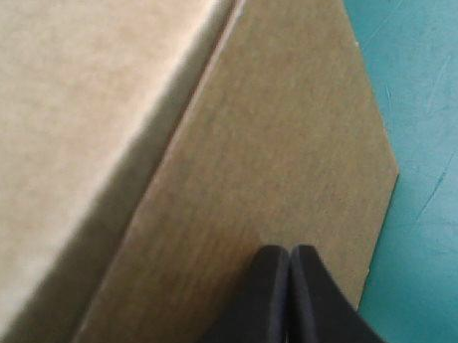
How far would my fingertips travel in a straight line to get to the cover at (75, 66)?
I'd put it at 7.0 centimetres.
